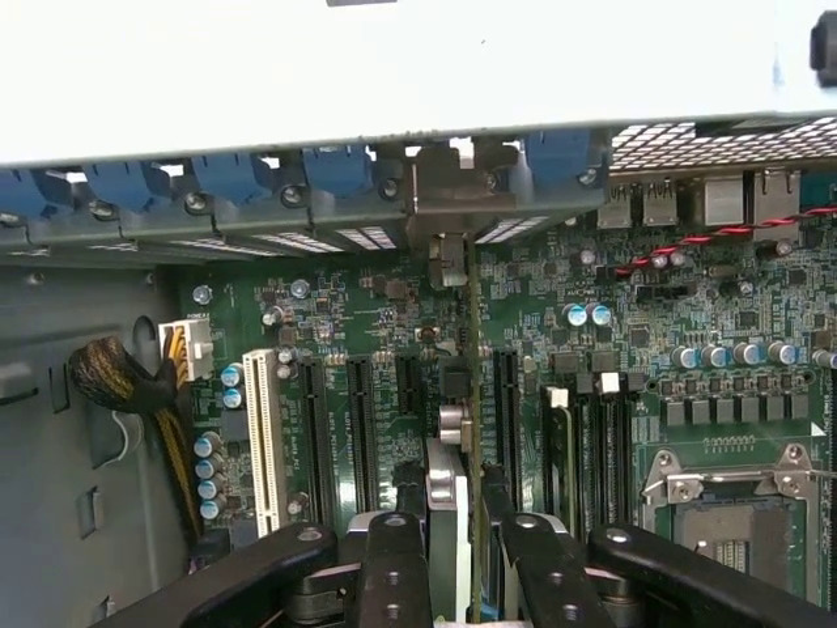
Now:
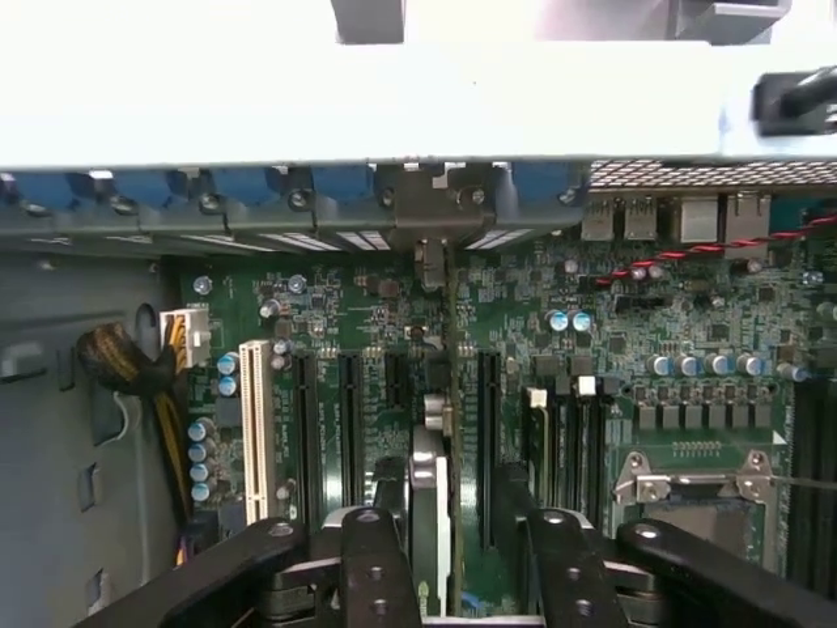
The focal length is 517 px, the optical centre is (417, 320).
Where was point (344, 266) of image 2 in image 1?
[348, 267]
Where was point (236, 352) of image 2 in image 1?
[239, 363]
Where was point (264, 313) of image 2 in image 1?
[267, 320]
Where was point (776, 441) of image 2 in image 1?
[814, 433]
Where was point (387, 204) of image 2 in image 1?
[390, 195]
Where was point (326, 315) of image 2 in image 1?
[332, 320]
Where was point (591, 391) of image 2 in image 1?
[615, 388]
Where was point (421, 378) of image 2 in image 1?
[435, 382]
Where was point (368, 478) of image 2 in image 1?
[382, 488]
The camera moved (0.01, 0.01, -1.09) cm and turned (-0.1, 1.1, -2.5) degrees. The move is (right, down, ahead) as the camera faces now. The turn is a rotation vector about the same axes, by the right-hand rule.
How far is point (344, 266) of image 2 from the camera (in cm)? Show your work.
In image 1: (348, 267)
Lens distortion: small
Corrected for the turn = (348, 267) rotated by (0.1, -1.1, 2.5) degrees = (340, 263)
Shift in x = 340 - 344 = -4 px, too small to triangulate
Estimated depth ~ 22.7 cm
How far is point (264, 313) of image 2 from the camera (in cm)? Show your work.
In image 1: (267, 320)
Lens distortion: small
Corrected for the turn = (267, 320) rotated by (0.1, -1.1, 2.5) degrees = (256, 312)
Shift in x = 256 - 264 = -8 px, too small to triangulate
Estimated depth ~ 22.3 cm
